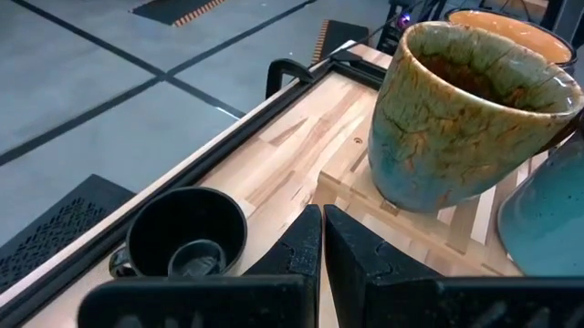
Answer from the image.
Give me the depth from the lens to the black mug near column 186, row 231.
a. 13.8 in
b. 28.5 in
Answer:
a
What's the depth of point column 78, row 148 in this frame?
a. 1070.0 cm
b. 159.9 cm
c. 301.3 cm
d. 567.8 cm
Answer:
b
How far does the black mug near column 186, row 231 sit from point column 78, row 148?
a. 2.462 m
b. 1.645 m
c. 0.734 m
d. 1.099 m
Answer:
b
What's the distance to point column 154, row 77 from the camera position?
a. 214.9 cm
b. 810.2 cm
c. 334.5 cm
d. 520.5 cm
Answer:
a
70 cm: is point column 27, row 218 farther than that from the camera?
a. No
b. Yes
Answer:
b
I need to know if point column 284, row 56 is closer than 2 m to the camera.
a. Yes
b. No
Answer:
b
